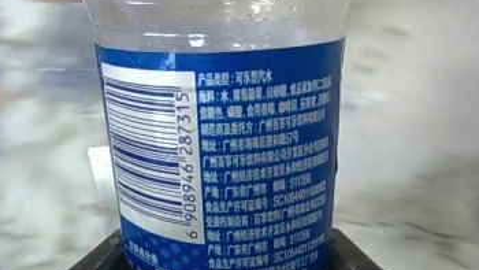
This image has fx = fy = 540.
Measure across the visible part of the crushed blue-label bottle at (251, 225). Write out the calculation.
Real span ≈ 4.5 cm
Edge pixels: (122, 229), (330, 224)
Span in the image = √((330 − 122)² + (229 − 224)²) = 208 px
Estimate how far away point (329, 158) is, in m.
0.112
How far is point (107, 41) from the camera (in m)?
0.103
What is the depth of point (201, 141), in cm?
9.8
